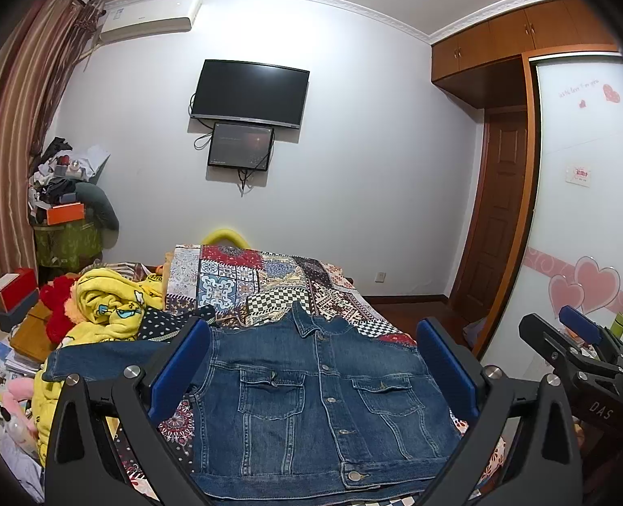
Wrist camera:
distance from camera to the blue denim jacket at (321, 397)?
1: 40.7 cm 2: 28.0 cm
1
Which is nearer in depth, the yellow blanket at (110, 304) or the bed at (272, 279)?
1: the yellow blanket 2: the bed
1
How far is the spot at (401, 318) from where the picture was taken?
1: 193.0 cm 2: 89.1 cm
1
depth check: the spot at (226, 154) vs the spot at (371, 426), which is farther
1: the spot at (371, 426) 2: the spot at (226, 154)
2
Measured from the camera, is the spot at (176, 386) farther than the spot at (462, 331)?
1: Yes 2: No
2
Is the spot at (317, 263) less than 50 cm away from where the picture was taken?
1: No 2: Yes
1
What's the depth to the spot at (410, 266)?
1: 104.6 cm 2: 212.9 cm 3: 149.2 cm
2
